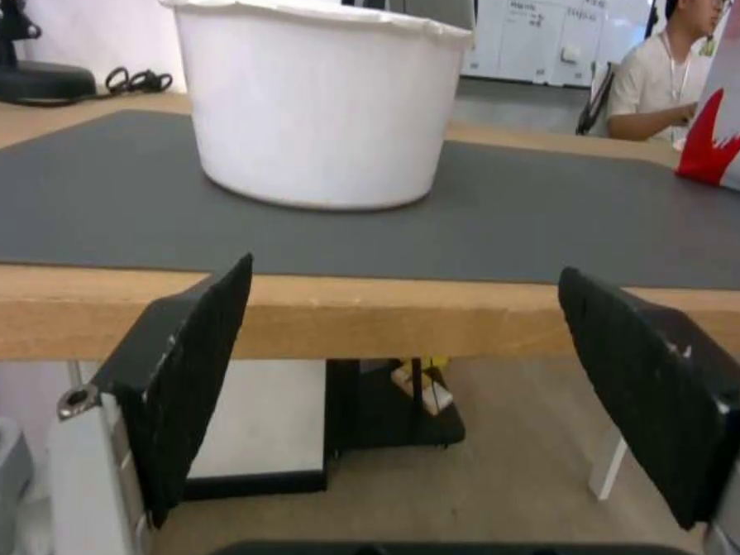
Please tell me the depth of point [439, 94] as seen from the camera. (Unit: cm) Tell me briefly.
Seen from the camera, point [439, 94] lies at a depth of 29.0 cm.
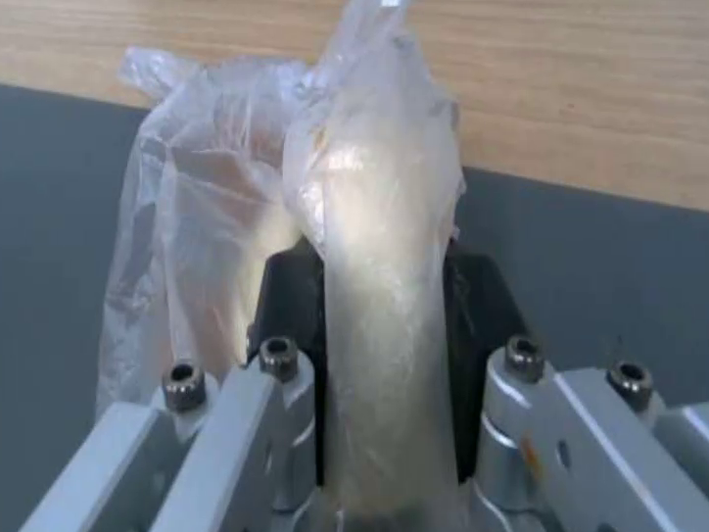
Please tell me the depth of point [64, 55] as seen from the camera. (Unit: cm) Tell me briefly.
Seen from the camera, point [64, 55] lies at a depth of 23.1 cm.
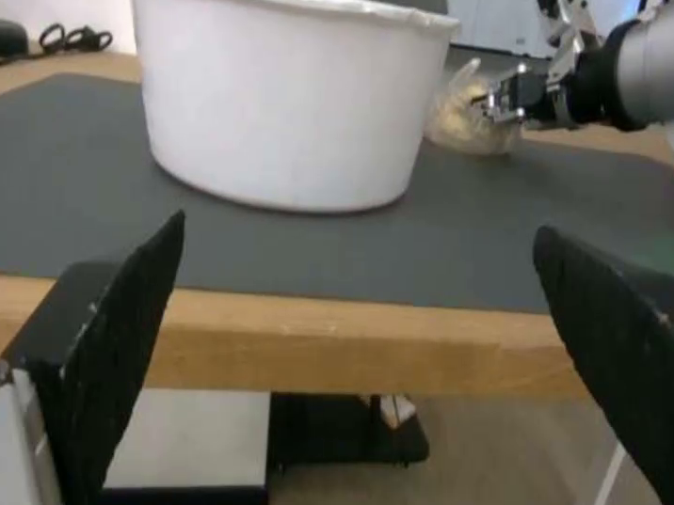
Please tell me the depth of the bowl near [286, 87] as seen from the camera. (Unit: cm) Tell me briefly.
Seen from the camera, the bowl near [286, 87] lies at a depth of 24.8 cm.
